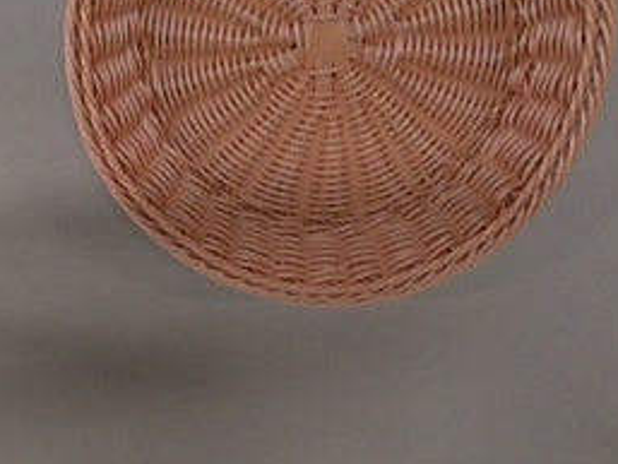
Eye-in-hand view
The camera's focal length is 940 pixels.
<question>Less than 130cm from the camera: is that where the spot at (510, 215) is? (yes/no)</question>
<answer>yes</answer>
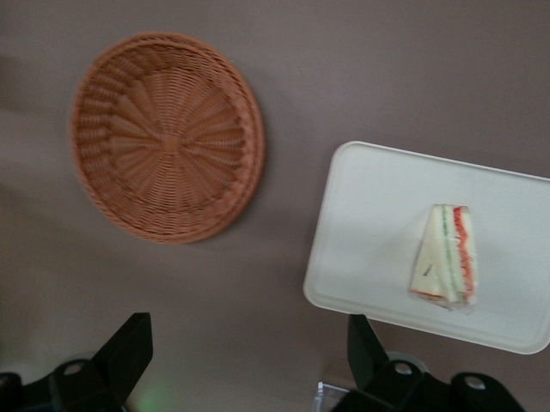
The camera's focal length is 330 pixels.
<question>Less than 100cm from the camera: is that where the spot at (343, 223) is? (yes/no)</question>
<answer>yes</answer>
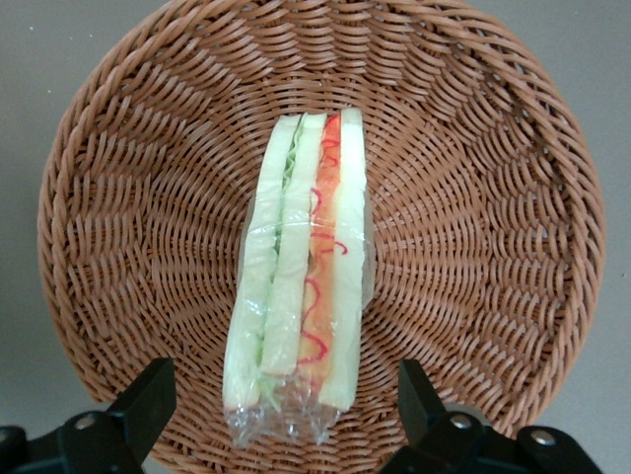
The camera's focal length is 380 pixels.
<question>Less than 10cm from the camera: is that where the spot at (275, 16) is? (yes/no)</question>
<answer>no</answer>
